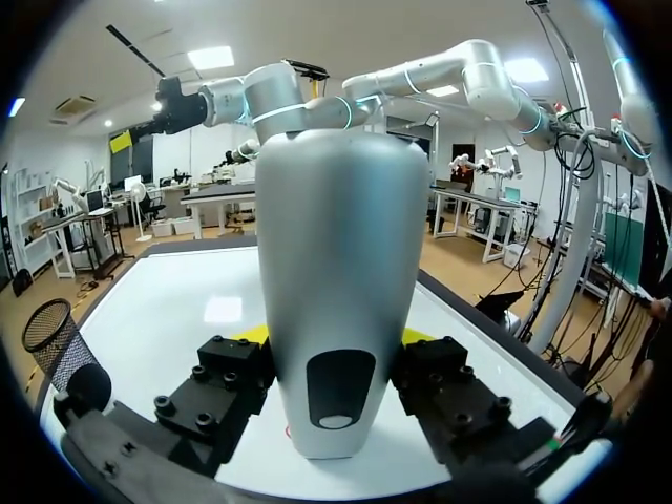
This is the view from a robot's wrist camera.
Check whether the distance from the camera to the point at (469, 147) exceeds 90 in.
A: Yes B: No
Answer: A: Yes
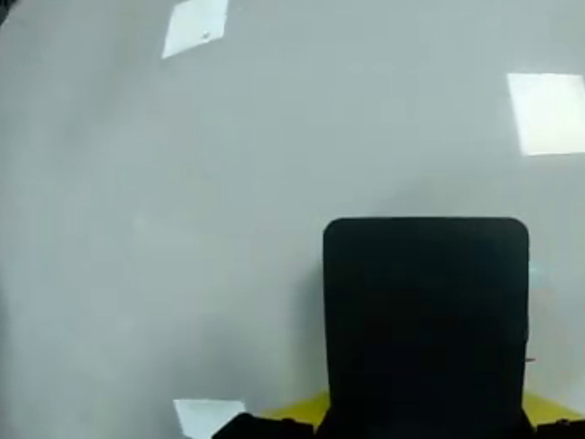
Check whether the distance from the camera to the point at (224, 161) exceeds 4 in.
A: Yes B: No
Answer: A: Yes
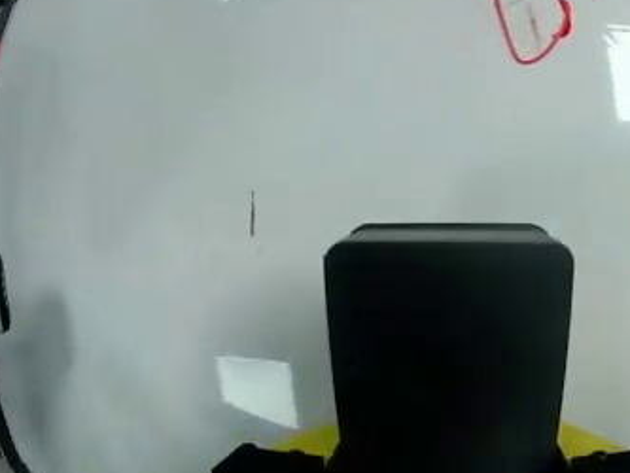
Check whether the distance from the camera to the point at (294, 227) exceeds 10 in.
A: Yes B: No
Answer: B: No
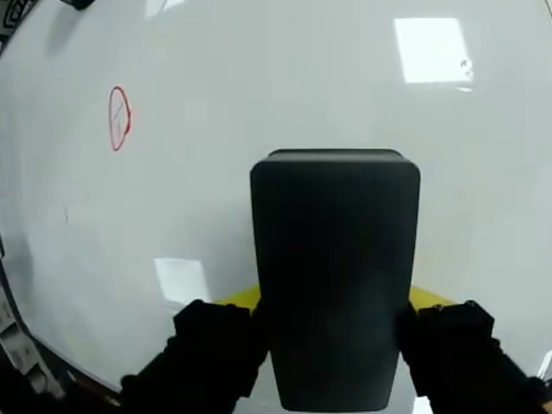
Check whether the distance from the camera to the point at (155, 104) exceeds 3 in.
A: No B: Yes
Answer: B: Yes
